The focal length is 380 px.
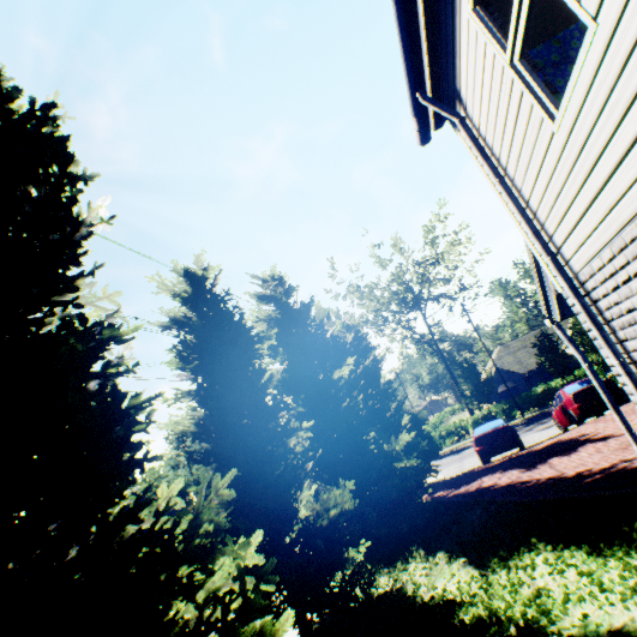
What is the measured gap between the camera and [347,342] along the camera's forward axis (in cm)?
1991

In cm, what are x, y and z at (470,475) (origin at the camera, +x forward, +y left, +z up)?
(1455, -584, -601)

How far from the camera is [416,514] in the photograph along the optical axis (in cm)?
1070

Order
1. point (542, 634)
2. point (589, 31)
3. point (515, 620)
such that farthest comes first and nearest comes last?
1. point (515, 620)
2. point (542, 634)
3. point (589, 31)

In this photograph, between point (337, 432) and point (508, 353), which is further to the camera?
point (508, 353)

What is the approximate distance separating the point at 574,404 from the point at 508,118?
571 inches

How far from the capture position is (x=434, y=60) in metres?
4.86

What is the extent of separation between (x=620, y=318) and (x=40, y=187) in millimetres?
6544

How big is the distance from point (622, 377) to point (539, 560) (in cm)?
401

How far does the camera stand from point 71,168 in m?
5.04

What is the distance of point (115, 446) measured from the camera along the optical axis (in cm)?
392

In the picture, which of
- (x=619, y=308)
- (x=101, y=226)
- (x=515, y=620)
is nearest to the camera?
(x=619, y=308)

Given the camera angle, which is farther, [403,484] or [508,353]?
[508,353]

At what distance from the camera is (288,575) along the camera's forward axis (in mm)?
7445

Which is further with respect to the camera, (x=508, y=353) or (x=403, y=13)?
(x=508, y=353)

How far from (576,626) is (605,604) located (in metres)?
0.47

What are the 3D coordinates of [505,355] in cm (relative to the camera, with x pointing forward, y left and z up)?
(4984, -2480, -492)

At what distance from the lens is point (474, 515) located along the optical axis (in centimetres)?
880

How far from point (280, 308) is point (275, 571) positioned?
945cm

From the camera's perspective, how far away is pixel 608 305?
3734 millimetres

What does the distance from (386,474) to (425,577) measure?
4918mm

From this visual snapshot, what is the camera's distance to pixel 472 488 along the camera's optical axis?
11400 millimetres

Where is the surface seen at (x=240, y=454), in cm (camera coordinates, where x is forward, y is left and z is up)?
(837, 166, -291)
